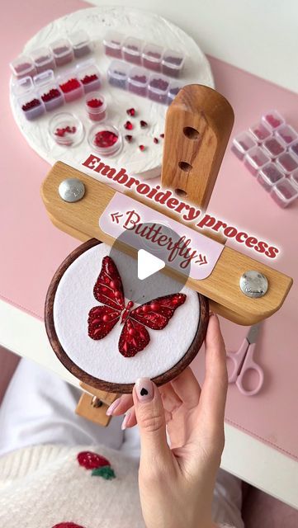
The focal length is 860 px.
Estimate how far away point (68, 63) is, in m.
0.976
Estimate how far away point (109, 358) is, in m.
0.715
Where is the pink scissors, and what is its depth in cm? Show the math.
Position in the image: (246, 363)
Edges: (243, 393), (253, 325)
Apparent span = √((253 − 243)² + (393 − 325)²) = 69 px
Real span ≈ 7.0 cm
Depth = focal length × real span ÷ apparent span = 860 × 7.0 ÷ 69 = 87.2 cm
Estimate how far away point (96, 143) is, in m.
0.922
